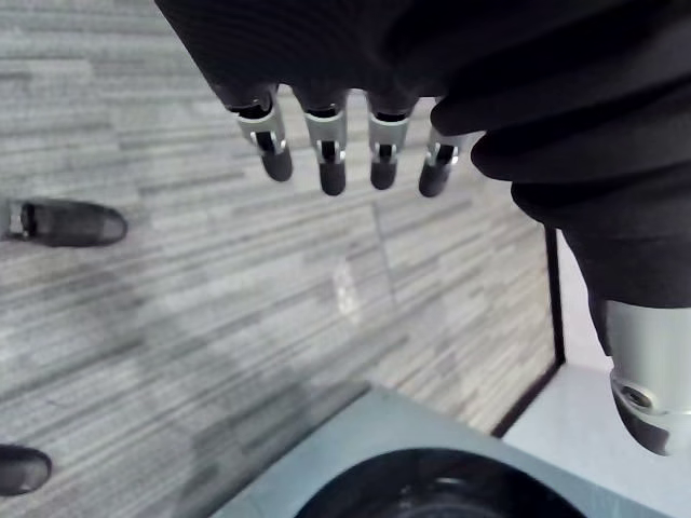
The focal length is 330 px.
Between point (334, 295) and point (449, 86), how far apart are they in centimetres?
71.2

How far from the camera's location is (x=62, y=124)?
46.6cm

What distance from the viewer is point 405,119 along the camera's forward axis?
0.106m

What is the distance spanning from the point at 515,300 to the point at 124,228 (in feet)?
4.320

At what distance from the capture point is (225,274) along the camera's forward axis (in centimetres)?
61.1

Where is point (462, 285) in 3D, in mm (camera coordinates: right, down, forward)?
(364, 54, 1089)

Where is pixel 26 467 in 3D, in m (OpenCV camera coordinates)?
(-0.453, 0.275, 0.444)

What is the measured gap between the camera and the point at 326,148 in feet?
0.443

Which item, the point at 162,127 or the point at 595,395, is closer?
the point at 162,127

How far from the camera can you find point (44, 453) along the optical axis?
469 millimetres

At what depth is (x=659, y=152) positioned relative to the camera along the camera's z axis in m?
0.066

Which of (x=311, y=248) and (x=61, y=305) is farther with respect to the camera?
(x=311, y=248)

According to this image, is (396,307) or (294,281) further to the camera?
(396,307)

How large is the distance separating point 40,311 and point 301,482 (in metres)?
0.508

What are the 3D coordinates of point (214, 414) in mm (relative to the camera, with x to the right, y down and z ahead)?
(-261, 272, 613)

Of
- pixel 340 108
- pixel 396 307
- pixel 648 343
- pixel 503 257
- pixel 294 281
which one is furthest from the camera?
pixel 503 257

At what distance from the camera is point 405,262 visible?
909 millimetres

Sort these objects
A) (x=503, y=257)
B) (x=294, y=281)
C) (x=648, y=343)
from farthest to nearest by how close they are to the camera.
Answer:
(x=503, y=257), (x=294, y=281), (x=648, y=343)

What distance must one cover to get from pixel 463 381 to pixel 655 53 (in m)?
1.208

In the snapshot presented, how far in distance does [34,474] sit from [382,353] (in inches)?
26.68

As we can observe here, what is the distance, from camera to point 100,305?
0.504 meters

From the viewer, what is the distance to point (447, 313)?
3.423ft

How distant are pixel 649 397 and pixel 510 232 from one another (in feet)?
4.013
